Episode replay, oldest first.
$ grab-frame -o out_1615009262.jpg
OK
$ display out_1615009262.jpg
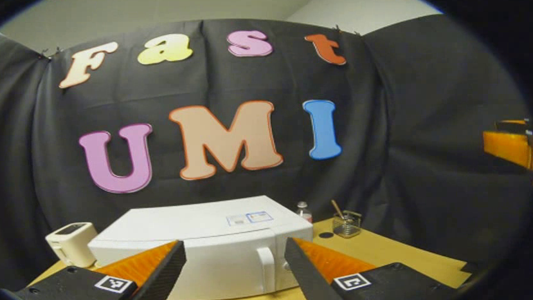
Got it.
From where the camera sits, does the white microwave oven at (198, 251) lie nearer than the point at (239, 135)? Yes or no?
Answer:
Yes
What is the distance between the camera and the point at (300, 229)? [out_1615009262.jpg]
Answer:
It's roughly 34.5 centimeters from the lens.
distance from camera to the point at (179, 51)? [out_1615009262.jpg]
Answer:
Close to 64.2 centimeters.
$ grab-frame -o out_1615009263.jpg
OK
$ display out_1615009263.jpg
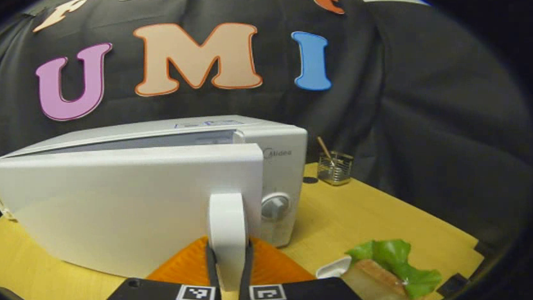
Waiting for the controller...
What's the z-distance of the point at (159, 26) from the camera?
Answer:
Estimated at 41.8 centimeters.
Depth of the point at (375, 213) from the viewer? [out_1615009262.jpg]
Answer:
Roughly 85.8 centimeters.
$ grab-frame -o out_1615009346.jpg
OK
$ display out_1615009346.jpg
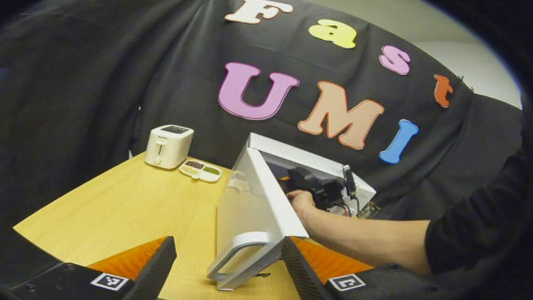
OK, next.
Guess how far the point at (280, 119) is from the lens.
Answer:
That's 85.1 centimeters.
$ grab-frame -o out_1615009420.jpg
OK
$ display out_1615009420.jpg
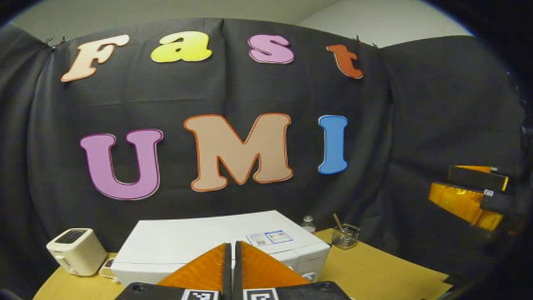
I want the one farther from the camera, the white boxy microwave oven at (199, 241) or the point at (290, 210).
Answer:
Probably the point at (290, 210).
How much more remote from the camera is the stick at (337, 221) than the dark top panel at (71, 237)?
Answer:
About 32.5 centimeters further away.
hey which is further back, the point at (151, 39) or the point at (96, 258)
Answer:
The point at (151, 39), I'd say.
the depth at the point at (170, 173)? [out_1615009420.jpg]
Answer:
Approximately 59.6 centimeters.
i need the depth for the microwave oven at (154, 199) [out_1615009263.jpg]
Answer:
Maybe 13.8 centimeters.
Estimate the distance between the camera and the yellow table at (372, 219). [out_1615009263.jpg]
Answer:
Its depth is about 40.7 centimeters.
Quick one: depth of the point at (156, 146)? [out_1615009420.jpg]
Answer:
Around 58.1 centimeters.
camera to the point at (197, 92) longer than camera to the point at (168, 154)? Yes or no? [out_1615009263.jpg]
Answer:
Yes
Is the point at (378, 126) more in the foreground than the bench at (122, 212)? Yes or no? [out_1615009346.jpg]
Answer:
No
